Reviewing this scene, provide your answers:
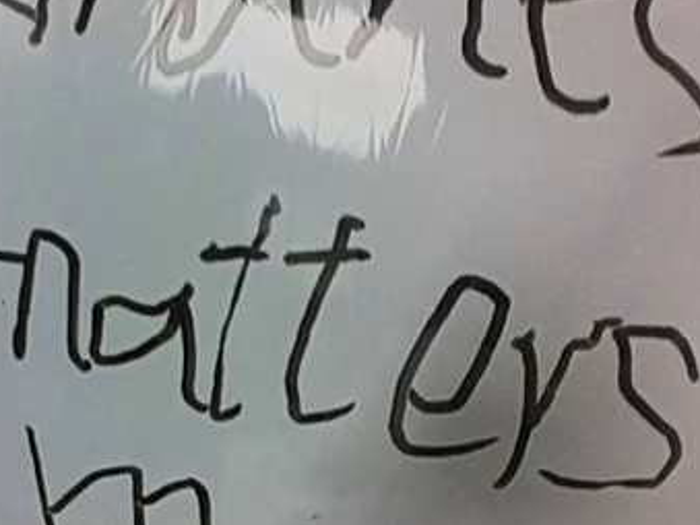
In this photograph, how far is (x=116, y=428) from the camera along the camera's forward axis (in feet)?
0.592

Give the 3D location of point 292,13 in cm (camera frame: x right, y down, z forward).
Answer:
(-1.1, -5.2, 14.3)

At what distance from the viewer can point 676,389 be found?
0.152 m

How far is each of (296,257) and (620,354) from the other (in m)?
0.076

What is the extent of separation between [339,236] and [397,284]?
0.054 feet

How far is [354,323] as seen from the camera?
16.1 centimetres

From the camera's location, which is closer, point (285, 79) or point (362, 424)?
point (285, 79)

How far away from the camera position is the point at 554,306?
0.498ft

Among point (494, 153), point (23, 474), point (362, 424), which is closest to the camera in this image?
point (494, 153)

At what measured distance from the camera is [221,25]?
0.479ft

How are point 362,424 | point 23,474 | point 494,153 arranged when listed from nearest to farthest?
point 494,153 → point 362,424 → point 23,474

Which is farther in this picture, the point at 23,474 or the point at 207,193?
the point at 23,474

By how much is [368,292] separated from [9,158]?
9.5 centimetres

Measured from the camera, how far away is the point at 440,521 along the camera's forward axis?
172 millimetres

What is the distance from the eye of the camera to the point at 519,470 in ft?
0.538

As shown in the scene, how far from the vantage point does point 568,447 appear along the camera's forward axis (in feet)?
0.526

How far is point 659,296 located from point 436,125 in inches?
2.40

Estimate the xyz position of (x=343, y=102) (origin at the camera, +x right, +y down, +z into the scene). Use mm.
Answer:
(-1, -33, 147)

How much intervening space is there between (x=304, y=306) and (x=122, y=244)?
0.152ft

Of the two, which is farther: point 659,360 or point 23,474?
point 23,474

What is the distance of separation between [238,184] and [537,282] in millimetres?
69

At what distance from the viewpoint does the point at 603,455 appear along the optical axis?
159 millimetres

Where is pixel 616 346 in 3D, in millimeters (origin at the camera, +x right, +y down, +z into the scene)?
(60, 18, 152)
